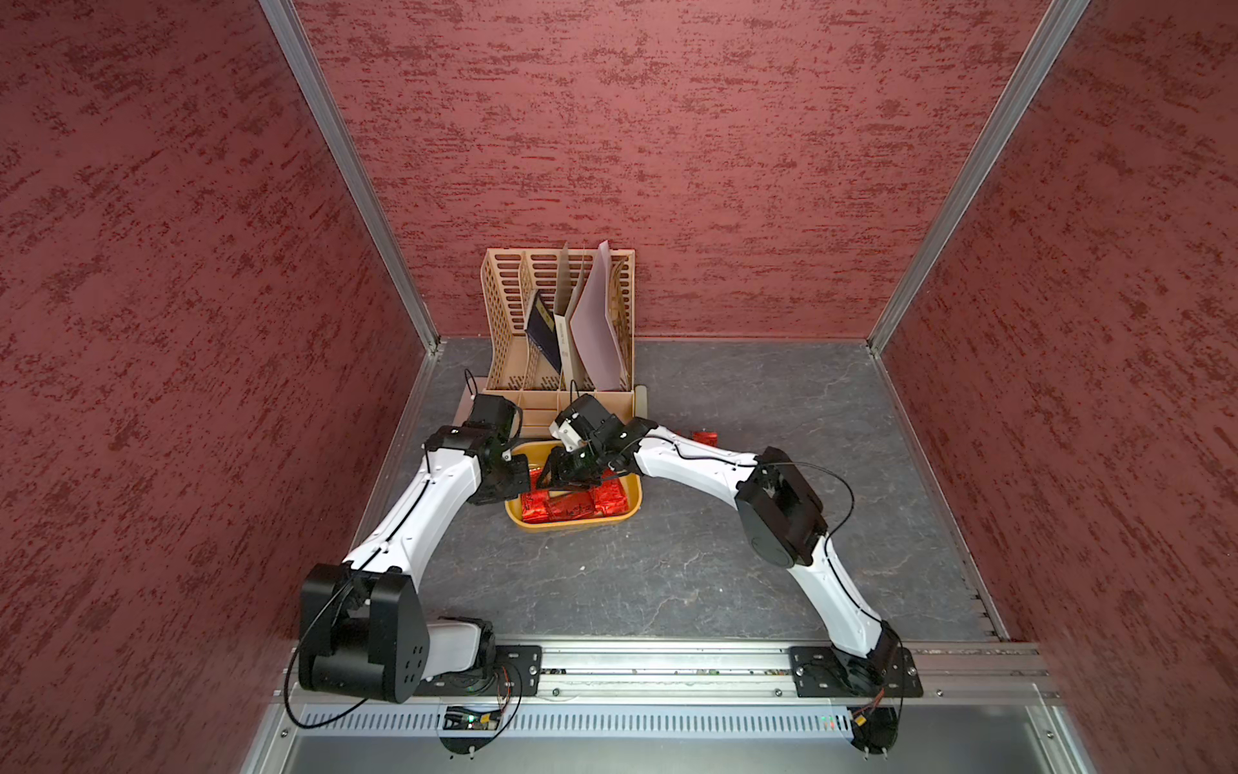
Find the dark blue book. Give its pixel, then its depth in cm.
(541, 326), 101.5 cm
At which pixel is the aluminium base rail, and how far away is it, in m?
(616, 710), 0.742 m
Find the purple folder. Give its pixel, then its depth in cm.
(594, 325), 96.5 cm
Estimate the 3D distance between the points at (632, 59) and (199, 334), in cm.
74.7
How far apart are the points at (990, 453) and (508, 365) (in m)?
1.04
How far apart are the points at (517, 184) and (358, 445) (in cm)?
62.4
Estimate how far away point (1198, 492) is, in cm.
55.9
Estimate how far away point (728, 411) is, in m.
1.09
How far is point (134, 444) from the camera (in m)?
0.53
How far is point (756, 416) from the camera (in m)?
1.08
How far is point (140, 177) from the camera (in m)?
0.53
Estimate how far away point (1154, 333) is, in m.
0.61
